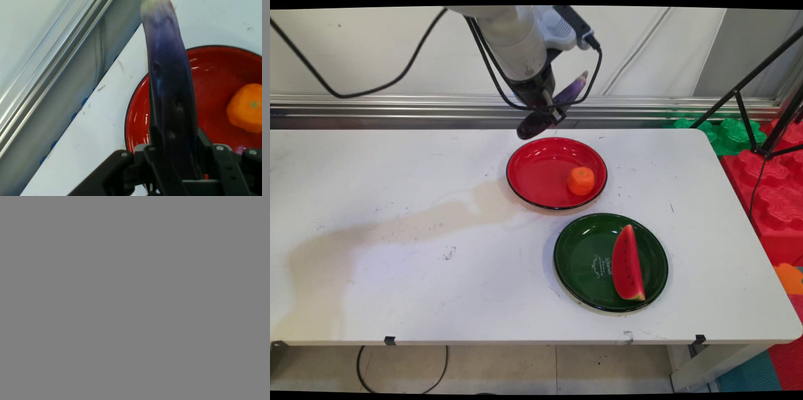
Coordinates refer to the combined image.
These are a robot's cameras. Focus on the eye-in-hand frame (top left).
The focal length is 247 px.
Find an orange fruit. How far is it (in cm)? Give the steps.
Location: (246, 108)
Opposite edges: (244, 86), (244, 129)
Size in pixels = 129 - 86 = 43 px
True size: about 6.0 cm
Depth = focal length * true size / size in pixels = 247 * 6.0 / 43 = 34.5 cm
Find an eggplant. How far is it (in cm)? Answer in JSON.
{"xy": [172, 94], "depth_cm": 15.7}
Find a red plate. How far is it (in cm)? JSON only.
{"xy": [213, 78], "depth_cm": 38.8}
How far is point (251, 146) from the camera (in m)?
0.354
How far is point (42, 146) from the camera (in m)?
0.662
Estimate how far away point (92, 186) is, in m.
0.104
